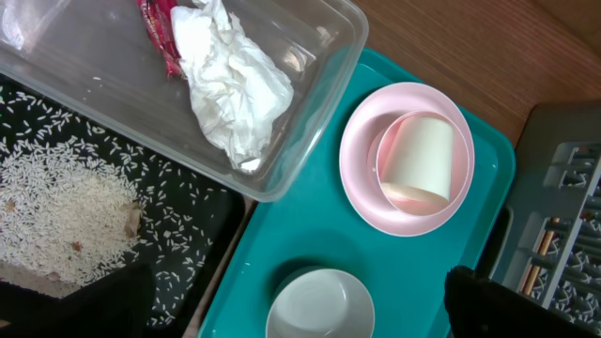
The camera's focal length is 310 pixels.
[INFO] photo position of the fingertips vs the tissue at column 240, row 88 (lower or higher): lower
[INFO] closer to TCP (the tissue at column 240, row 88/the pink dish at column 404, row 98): the tissue
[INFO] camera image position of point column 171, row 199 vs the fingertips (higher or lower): higher
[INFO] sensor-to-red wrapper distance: 27.7 cm
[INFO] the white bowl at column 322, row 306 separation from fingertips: 30.3 cm
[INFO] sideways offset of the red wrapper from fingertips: left by 12.6 cm
